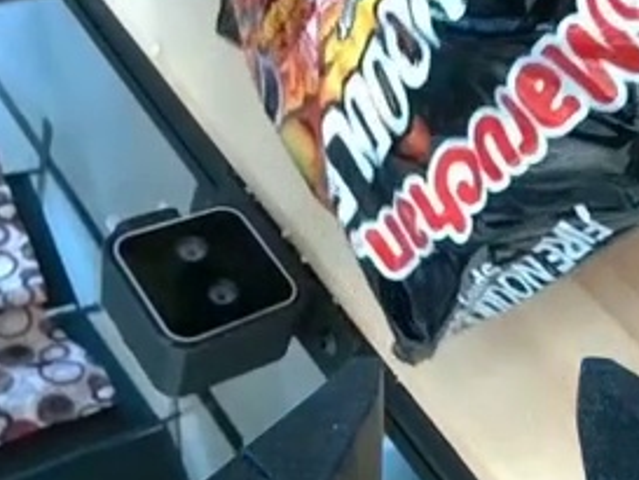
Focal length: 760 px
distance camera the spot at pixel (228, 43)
It's 10.0 in away.
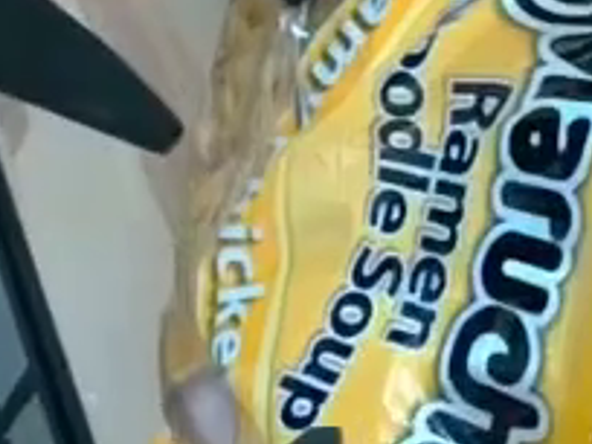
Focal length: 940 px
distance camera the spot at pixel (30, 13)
It's 6.4 in away.
